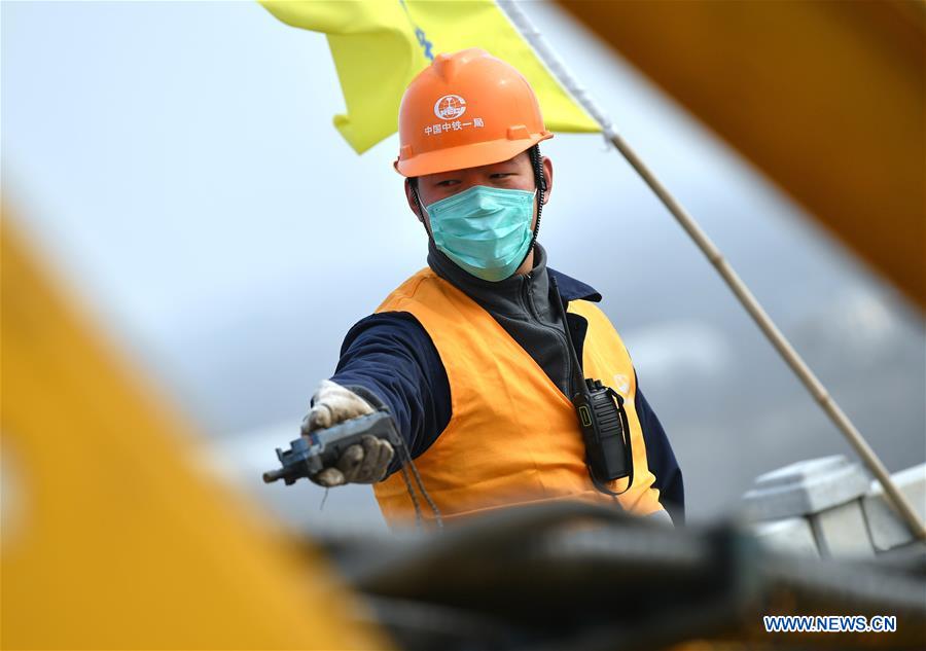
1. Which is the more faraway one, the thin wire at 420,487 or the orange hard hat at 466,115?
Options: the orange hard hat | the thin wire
the orange hard hat
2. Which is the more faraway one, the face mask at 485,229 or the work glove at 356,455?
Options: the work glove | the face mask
the face mask
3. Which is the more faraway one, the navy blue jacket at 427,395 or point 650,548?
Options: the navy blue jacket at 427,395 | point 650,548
the navy blue jacket at 427,395
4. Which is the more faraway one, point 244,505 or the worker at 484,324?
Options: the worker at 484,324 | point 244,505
the worker at 484,324
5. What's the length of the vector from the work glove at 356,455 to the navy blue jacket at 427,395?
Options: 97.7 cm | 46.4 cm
46.4 cm
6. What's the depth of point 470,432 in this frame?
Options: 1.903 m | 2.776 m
2.776 m
